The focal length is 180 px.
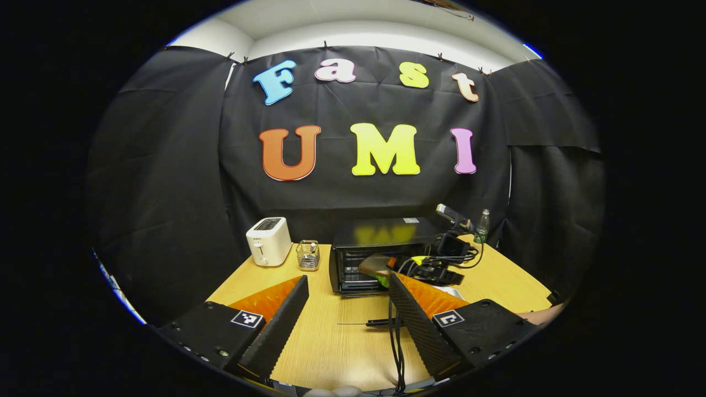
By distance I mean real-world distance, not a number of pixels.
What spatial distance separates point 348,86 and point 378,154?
0.43 m

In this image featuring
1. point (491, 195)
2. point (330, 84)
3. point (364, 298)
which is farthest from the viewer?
point (491, 195)

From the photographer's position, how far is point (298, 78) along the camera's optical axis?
0.65m

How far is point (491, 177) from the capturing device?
764mm

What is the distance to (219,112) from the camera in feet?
1.89

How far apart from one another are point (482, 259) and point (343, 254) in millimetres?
541

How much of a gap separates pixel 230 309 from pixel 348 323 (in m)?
0.37

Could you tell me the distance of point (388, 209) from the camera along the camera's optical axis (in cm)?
77.5

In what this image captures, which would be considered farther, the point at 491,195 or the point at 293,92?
the point at 491,195

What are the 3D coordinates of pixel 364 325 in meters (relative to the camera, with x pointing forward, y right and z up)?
(0.316, 0.033, -0.326)

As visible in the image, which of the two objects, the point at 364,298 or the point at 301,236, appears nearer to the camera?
the point at 364,298

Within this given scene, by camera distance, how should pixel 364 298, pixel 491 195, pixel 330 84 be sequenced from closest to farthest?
pixel 364 298
pixel 330 84
pixel 491 195

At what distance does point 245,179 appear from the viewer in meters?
0.72

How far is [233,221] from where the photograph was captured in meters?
0.76

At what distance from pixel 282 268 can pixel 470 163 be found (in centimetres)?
102.1

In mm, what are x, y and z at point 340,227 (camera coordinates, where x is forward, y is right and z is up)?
(514, -32, -82)

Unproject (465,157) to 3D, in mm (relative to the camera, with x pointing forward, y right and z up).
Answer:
(740, 588, 262)

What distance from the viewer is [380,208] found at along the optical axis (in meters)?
0.77

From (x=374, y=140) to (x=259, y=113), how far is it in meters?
0.59

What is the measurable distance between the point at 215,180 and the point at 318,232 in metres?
0.58

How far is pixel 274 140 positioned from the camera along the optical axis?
716mm

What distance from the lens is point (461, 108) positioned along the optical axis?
0.71m
